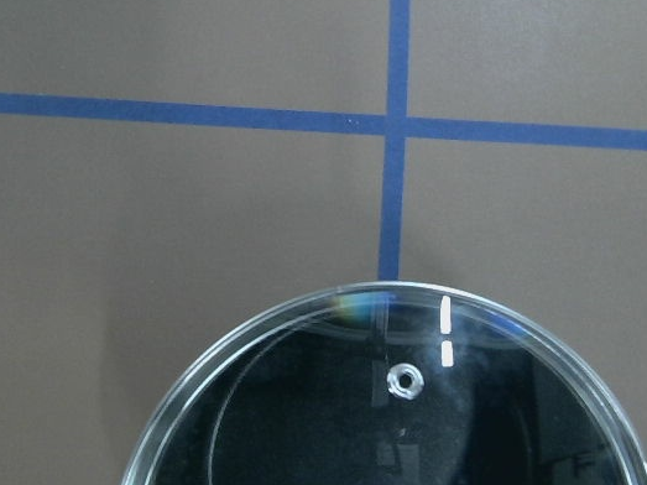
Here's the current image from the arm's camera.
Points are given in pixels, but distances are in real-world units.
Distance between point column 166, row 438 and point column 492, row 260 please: 16.5 centimetres
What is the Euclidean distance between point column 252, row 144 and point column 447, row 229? 10.2 centimetres
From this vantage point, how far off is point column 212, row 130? 27.9 centimetres
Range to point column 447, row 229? 27.4 centimetres
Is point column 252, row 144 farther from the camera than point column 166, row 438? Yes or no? Yes
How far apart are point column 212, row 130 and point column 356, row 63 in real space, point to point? 7.7 centimetres
